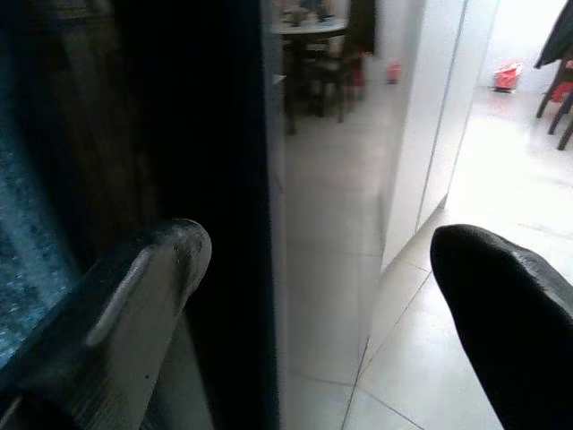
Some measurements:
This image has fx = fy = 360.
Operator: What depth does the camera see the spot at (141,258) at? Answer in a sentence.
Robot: The depth is 7.0 centimetres.
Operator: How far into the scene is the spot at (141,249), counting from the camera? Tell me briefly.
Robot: 7.3 centimetres from the camera.
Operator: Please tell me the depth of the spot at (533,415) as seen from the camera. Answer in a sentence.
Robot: The depth is 6.7 centimetres.
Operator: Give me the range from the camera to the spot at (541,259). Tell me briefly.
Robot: Maybe 7.5 centimetres.
